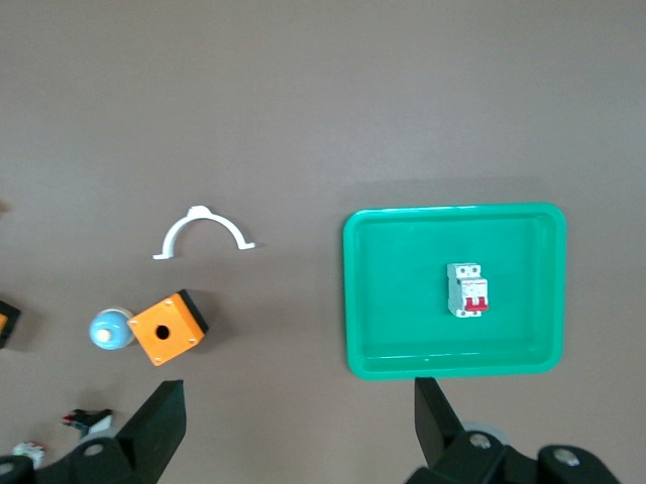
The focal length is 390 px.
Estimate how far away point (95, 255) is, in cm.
60.4
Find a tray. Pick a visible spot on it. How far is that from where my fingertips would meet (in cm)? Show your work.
Where the fingertips would meet: at (299, 385), depth ≈ 16.4 cm
Tray: at (404, 303), depth ≈ 61.6 cm
Ahead = object depth − fingertip depth = 61.6 − 16.4 = 45.2 cm
Right of the fingertips ≈ 13.5 cm
Down from the fingertips ≈ 3.4 cm
Total distance = √(ahead² + right² + down²) = √(45.2² + 13.5² + 3.4²) = 47.3 cm
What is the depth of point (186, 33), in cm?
57.0
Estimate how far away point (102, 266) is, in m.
0.606
